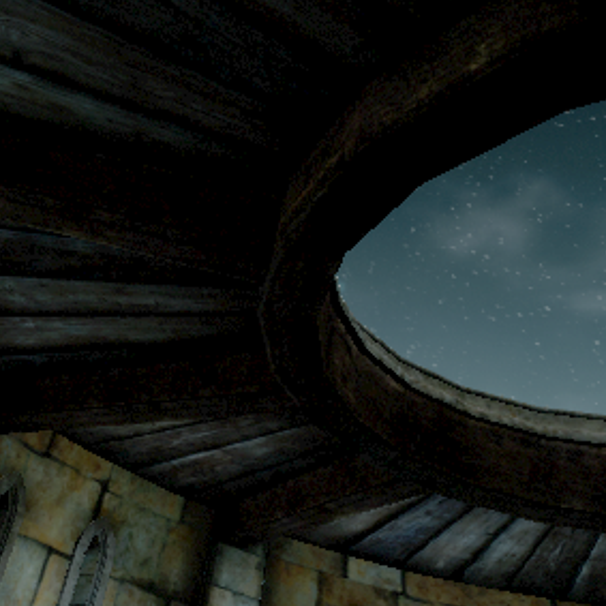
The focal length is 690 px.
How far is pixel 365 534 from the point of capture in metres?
6.24

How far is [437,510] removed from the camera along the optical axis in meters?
5.53

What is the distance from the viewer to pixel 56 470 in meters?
5.37

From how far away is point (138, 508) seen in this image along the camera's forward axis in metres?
5.88

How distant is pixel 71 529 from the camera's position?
5.36m

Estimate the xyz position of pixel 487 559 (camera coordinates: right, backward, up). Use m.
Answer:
(1.44, -6.26, -2.09)

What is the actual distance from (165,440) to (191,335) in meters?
1.62

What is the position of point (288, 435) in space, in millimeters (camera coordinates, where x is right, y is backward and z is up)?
(-147, -4838, -890)

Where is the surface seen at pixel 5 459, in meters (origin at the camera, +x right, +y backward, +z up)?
(-2.26, -4.97, -1.18)

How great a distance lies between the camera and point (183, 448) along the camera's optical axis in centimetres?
531

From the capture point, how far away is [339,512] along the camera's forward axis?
5.06 meters

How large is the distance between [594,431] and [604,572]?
6.35 feet

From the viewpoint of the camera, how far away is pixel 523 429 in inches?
179

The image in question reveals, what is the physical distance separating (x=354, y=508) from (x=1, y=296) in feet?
9.07

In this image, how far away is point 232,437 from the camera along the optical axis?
5.01 meters

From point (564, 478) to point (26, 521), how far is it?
3.68m
